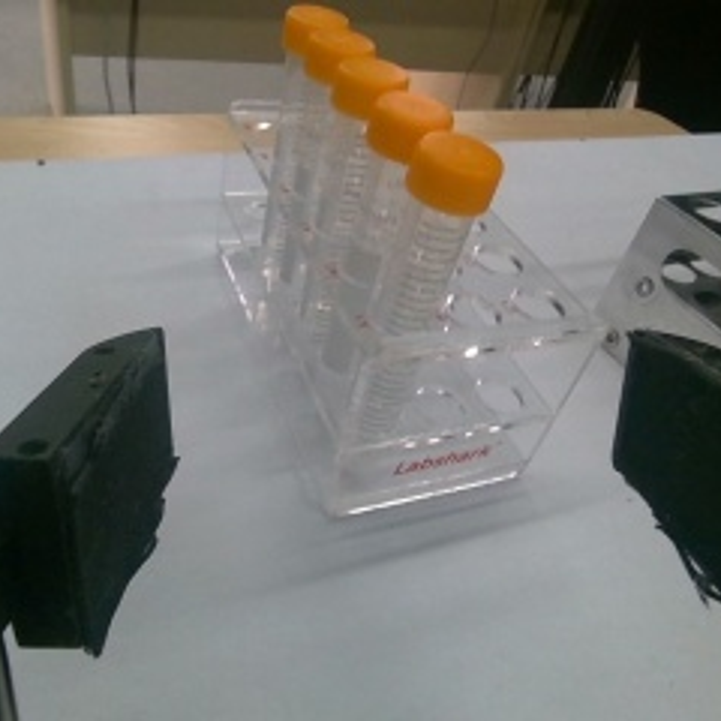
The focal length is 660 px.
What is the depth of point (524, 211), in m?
0.404
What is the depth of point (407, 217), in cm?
15.8
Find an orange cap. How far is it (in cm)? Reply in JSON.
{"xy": [458, 166], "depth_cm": 14.4}
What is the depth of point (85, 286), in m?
0.279
